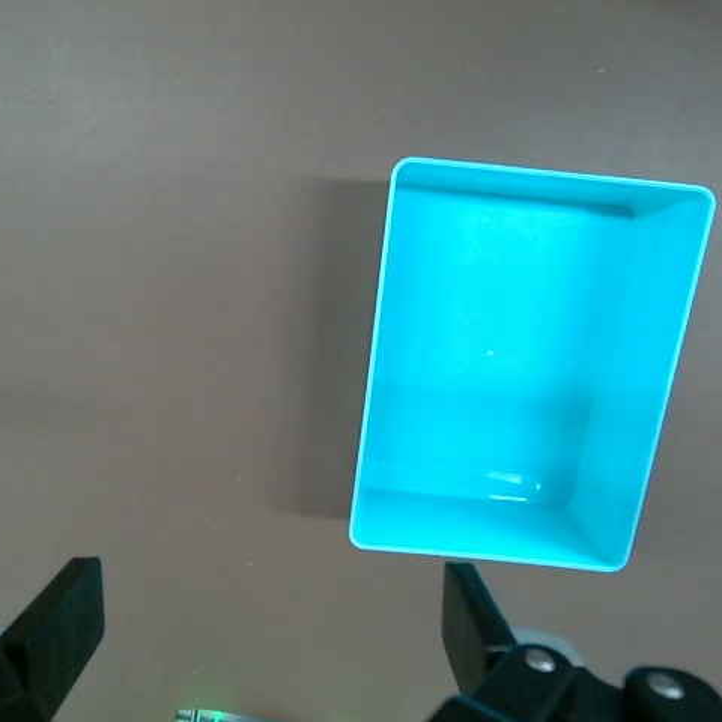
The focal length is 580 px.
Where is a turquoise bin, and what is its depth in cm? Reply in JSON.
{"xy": [534, 297], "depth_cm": 55.2}
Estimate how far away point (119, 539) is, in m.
0.616
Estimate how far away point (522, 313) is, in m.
0.556
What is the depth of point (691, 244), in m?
0.449
